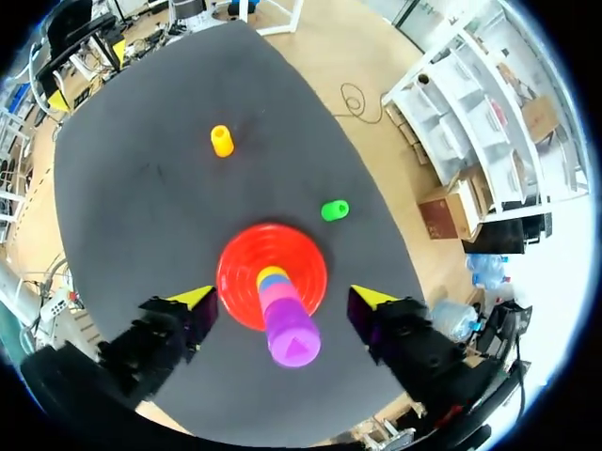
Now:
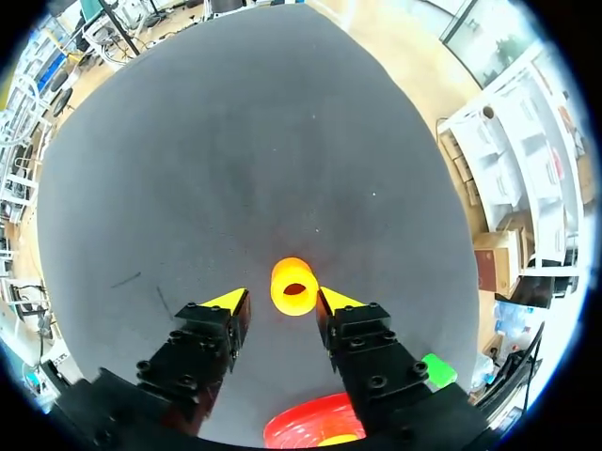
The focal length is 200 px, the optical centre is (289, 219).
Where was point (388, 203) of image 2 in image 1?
[272, 116]
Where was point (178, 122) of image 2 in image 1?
[172, 97]
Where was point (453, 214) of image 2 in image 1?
[323, 120]
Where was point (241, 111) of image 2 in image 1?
[203, 89]
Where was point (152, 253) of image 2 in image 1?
[159, 153]
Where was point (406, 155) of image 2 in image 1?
[286, 96]
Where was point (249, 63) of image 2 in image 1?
[206, 67]
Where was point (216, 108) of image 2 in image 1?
[191, 89]
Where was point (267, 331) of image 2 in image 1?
[214, 177]
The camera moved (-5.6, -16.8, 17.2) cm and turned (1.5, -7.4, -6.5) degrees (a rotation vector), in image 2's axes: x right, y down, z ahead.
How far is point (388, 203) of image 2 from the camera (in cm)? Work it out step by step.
Same point in image 1: (272, 116)
Lens distortion: too large to triangulate
Depth ≈ 16.7 cm
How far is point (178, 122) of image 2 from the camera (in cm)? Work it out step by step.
Same point in image 1: (172, 97)
Lens distortion: too large to triangulate
Depth ≈ 16.5 cm
